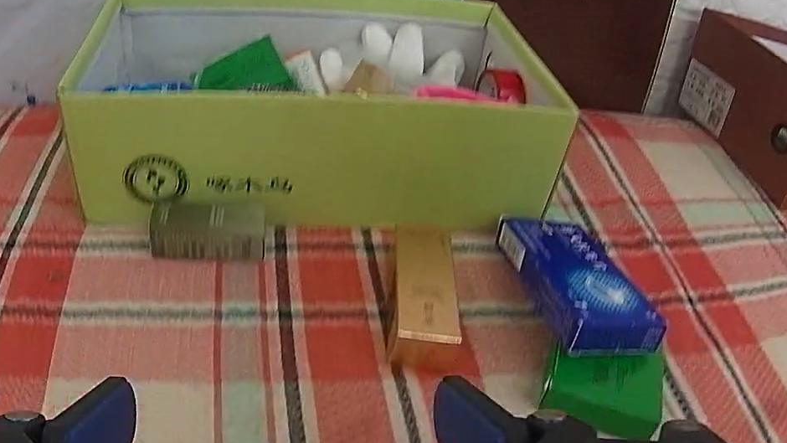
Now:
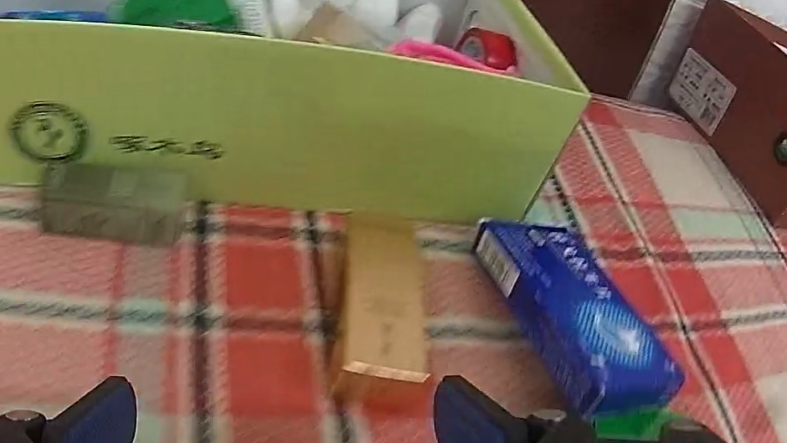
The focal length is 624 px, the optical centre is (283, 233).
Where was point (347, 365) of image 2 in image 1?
[399, 334]
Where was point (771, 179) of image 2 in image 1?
[773, 168]
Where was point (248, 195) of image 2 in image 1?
[316, 219]
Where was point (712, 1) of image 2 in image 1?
[706, 13]
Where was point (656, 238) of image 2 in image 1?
[664, 229]
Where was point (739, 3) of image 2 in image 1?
[734, 11]
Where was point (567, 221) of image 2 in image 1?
[581, 221]
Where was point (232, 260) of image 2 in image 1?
[306, 270]
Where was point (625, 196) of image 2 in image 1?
[635, 196]
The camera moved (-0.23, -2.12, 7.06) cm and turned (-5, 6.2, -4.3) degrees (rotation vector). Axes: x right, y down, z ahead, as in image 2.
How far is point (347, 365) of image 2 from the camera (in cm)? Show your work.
Same point in image 1: (399, 334)
Lens distortion: small
With the camera's turn undone = (399, 334) rotated by (5, -6.2, 4.3) degrees = (324, 283)
Shift in y = 283 - 365 = -82 px
Pixels from centre = 283 - 233 = 50 px
Depth = (focal length · move down - pixels from centre · move ahead) / shift = (624 · (-2.12) - 50 · 7.06) / (-82) = (-1322.88 - 353) / (-82) = -1675.88 / (-82) = 20.4 cm
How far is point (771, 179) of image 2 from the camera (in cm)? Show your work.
Same point in image 1: (773, 168)
Lens distortion: too large to triangulate
Estimated depth ≈ 36.2 cm
